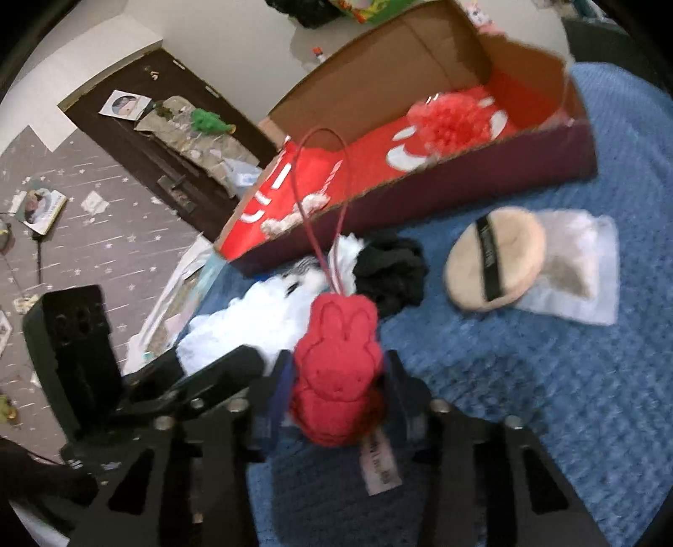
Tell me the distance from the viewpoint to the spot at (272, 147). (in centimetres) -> Roughly 146.1 centimetres from the viewpoint.
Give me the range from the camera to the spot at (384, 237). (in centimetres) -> Close to 12.9 centimetres.
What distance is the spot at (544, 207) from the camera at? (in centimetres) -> I'd estimate 9.9 centimetres.
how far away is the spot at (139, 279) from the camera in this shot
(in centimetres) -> Maybe 86.8 centimetres.
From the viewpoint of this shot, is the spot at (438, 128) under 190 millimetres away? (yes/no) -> Yes
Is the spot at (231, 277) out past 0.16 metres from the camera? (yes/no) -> Yes
